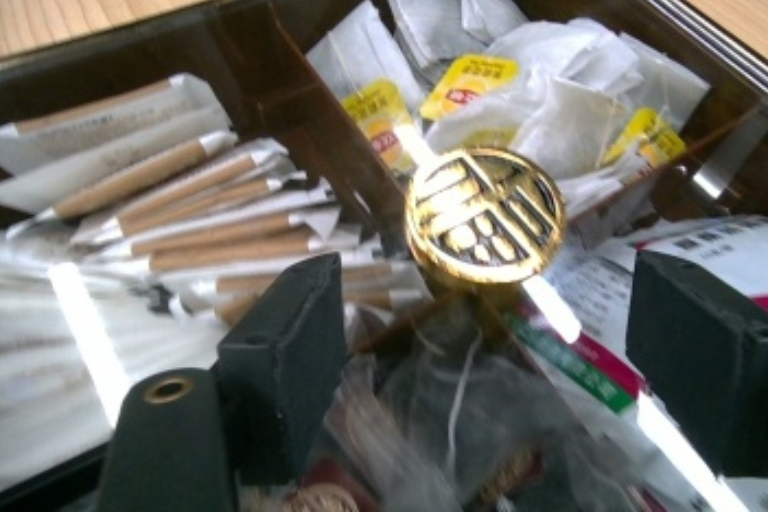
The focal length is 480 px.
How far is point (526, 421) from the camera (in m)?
0.104
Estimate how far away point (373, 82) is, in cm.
16.9
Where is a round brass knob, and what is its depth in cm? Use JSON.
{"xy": [484, 215], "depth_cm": 9.6}
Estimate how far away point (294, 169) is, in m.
0.159
